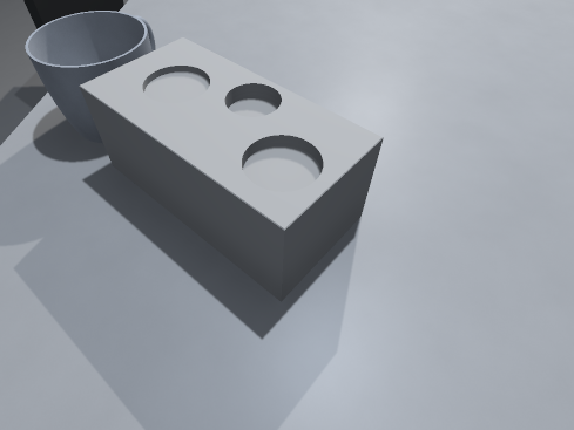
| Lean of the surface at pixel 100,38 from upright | 3 degrees |
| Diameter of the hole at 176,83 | 4 cm |
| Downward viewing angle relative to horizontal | 52 degrees |
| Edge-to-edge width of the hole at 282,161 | 4 cm |
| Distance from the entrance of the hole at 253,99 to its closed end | 1 cm |
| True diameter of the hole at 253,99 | 4 cm |
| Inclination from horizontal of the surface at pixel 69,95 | 87 degrees |
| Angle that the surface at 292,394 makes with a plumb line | 90 degrees |
